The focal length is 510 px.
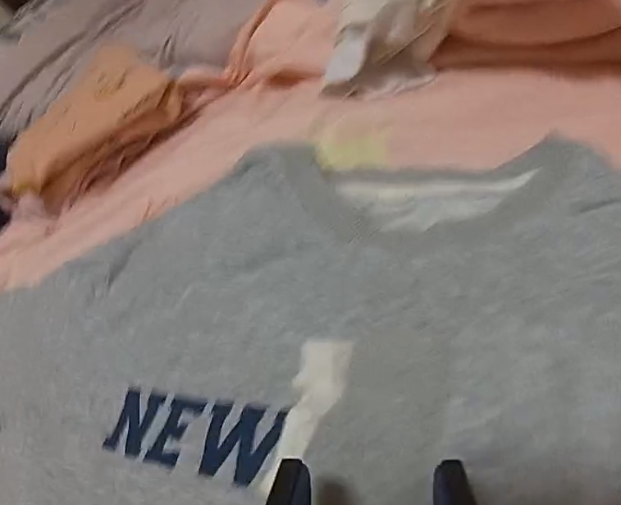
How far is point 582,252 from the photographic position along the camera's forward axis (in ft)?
0.591

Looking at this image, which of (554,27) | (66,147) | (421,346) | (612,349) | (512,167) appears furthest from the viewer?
(66,147)

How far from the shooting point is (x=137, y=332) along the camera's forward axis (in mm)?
251

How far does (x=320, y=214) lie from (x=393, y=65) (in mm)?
164

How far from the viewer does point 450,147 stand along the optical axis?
0.273 metres

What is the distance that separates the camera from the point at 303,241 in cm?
24.3

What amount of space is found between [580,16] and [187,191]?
0.293 meters

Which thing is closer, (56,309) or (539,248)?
(539,248)

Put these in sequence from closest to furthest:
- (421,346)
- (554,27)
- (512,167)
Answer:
(421,346), (512,167), (554,27)

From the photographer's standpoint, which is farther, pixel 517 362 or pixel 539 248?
pixel 539 248

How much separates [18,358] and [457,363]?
27.3 centimetres

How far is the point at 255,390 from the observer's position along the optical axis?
192 mm

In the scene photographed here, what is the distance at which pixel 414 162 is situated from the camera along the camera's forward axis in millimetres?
273

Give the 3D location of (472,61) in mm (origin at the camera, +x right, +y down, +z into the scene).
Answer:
(113, -145, 340)

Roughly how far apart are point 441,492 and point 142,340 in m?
0.184

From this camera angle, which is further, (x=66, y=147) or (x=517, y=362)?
(x=66, y=147)

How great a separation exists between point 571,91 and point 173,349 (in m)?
0.274

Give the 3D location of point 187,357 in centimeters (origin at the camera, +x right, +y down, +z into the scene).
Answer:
(-5.7, 4.6, 22.2)

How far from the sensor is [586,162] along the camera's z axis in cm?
20.9

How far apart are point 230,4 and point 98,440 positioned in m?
0.473

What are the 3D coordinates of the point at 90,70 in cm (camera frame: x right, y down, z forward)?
(-23.3, -19.9, 47.4)

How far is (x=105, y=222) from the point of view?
37.2 centimetres

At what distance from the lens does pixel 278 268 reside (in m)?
0.238
